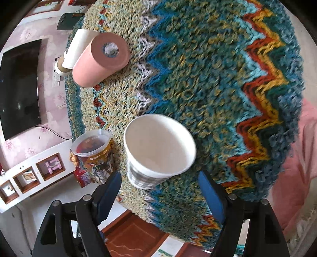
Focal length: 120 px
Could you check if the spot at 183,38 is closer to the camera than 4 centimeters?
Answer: No
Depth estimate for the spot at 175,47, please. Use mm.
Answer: 108 millimeters
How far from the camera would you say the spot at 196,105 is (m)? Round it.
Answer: 0.12 meters
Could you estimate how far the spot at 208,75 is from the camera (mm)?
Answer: 103 millimeters
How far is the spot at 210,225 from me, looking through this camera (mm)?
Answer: 174 millimeters
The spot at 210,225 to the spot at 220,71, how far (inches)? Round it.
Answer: 10 inches
